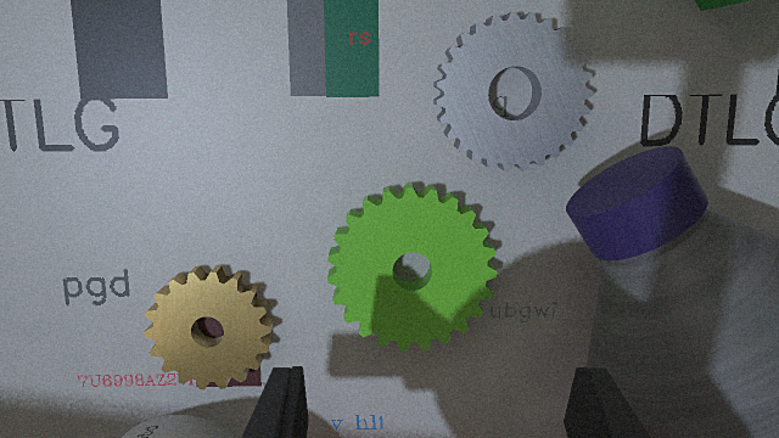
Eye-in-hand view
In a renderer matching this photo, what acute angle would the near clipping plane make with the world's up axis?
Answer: 78 deg
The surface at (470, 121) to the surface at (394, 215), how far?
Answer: 3 cm
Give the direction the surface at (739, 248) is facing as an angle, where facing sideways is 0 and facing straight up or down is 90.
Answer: 40 deg
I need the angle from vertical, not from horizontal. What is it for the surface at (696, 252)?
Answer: 53 deg
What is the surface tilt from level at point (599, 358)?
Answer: 89 deg
